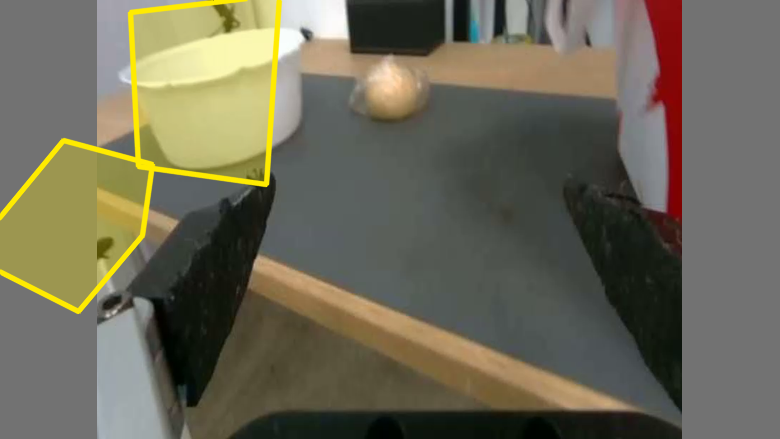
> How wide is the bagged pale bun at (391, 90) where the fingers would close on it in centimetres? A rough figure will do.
9 centimeters
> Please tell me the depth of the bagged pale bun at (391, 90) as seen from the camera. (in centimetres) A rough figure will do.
49 centimeters
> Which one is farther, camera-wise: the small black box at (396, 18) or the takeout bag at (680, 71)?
the small black box
